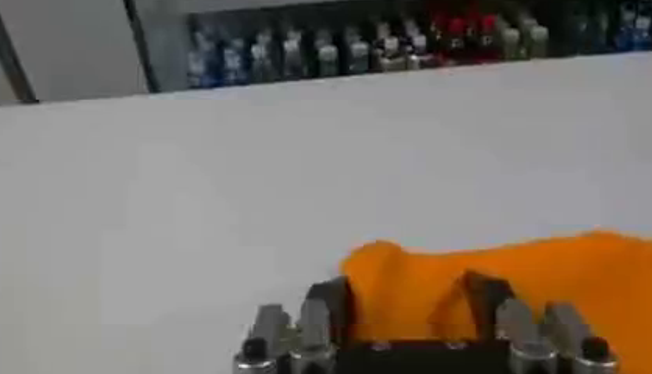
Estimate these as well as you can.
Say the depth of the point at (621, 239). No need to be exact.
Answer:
Around 22 centimetres.
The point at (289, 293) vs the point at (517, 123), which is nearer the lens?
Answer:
The point at (289, 293) is nearer.
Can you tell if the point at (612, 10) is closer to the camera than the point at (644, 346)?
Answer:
No.
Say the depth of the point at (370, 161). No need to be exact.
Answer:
Around 30 centimetres.
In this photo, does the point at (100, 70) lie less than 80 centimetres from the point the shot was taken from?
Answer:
No.
